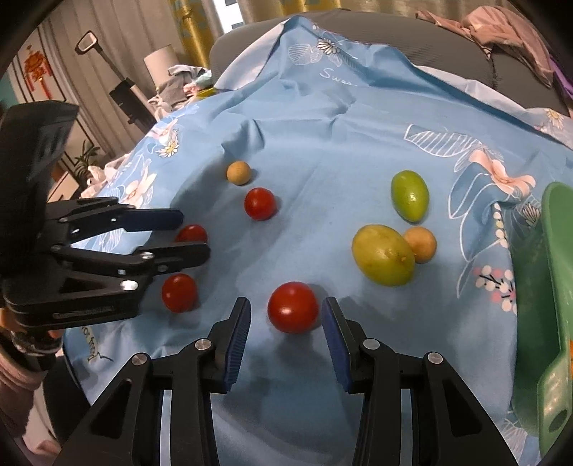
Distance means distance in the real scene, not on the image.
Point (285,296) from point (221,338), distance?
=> about 5.2 cm
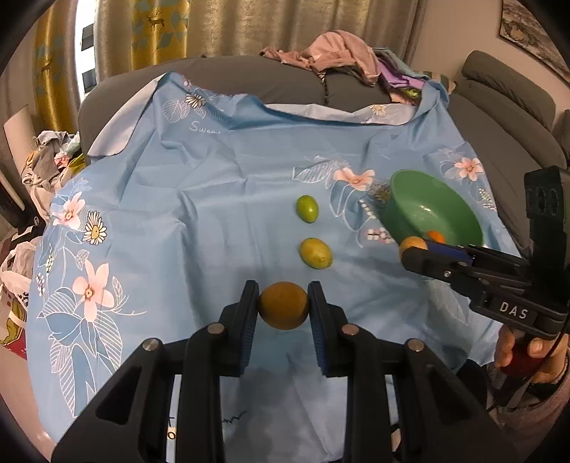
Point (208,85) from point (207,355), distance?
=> about 60.0 cm
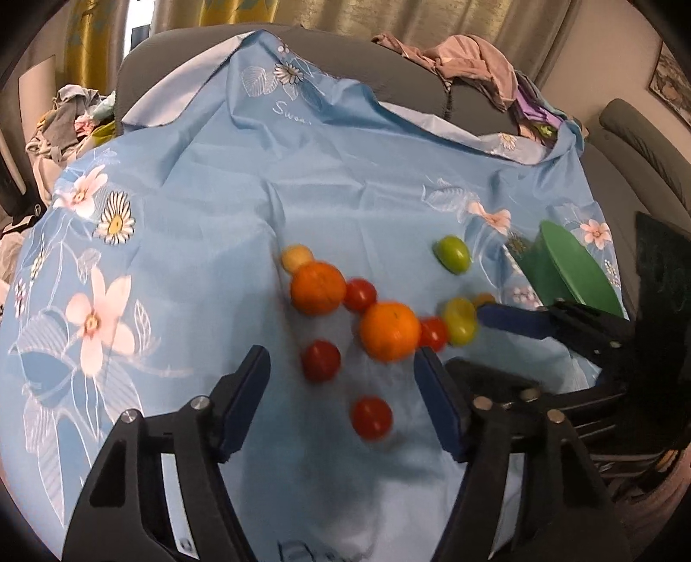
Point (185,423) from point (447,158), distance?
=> about 59.6 cm
